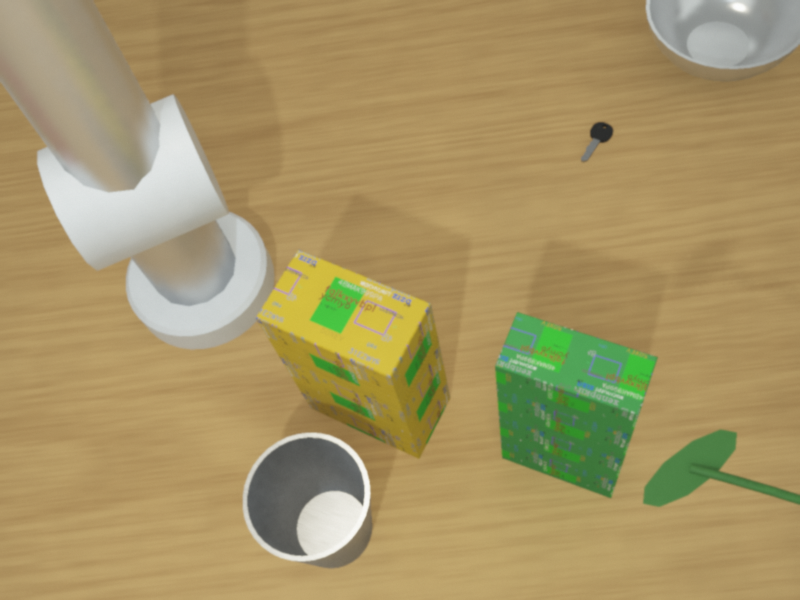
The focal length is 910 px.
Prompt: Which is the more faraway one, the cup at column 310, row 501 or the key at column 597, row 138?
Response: key

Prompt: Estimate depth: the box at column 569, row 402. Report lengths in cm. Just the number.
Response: 53.7

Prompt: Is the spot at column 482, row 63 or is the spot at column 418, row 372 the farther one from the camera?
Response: spot at column 482, row 63

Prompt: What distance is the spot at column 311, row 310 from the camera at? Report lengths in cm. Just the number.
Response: 58.2

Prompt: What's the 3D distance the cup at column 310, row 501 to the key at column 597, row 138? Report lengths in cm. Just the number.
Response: 40.5

